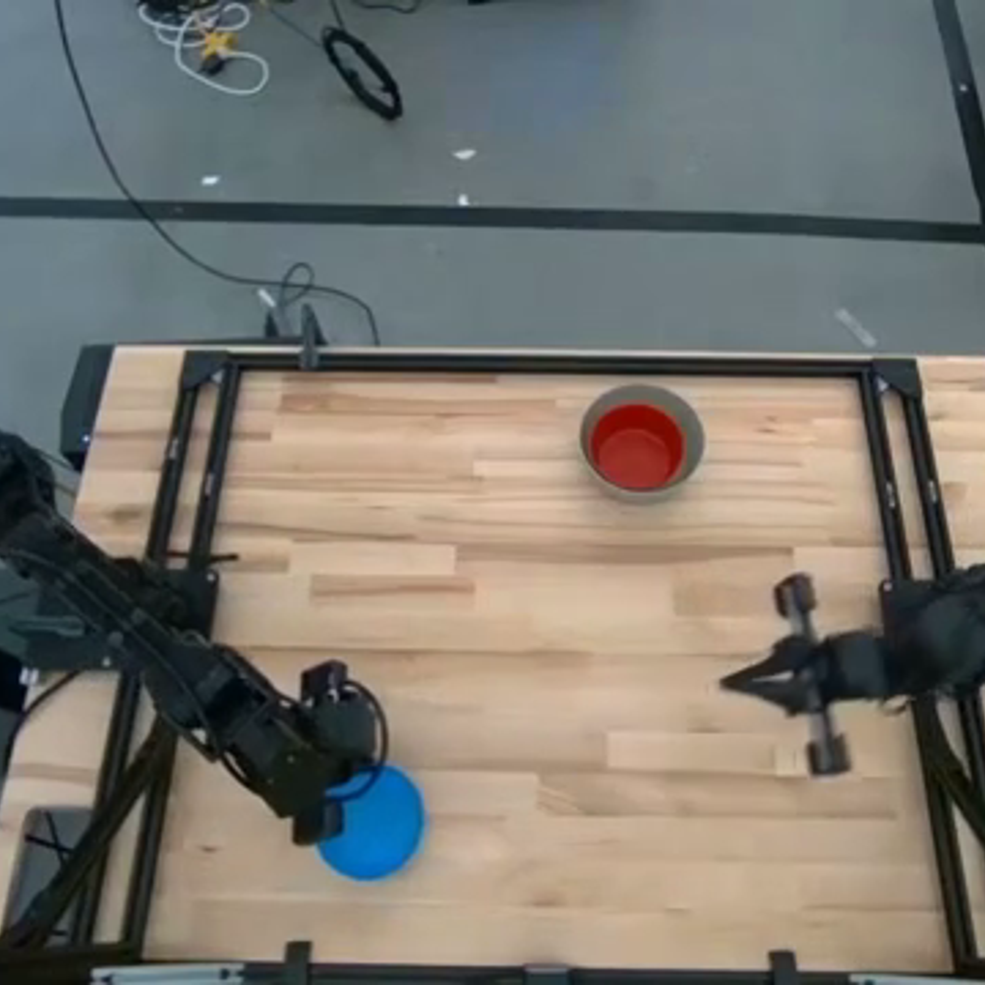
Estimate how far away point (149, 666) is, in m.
0.727
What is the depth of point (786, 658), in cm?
79.0
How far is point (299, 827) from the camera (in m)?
0.834
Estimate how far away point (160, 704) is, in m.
0.731
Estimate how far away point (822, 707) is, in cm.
78.6
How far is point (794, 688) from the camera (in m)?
0.780
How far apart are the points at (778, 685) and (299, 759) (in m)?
0.426
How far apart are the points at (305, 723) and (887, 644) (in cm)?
55.3
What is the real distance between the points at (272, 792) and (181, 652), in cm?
14.0
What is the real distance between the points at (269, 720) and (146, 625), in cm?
13.7
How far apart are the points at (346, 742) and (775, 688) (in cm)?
40.2
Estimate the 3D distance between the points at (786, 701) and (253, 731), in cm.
48.2
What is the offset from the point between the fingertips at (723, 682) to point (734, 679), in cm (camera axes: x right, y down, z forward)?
0.9, -0.3, -0.3
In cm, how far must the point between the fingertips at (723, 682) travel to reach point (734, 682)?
1.1
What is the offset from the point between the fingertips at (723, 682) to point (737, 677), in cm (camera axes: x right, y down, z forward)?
1.1, -0.6, -0.5
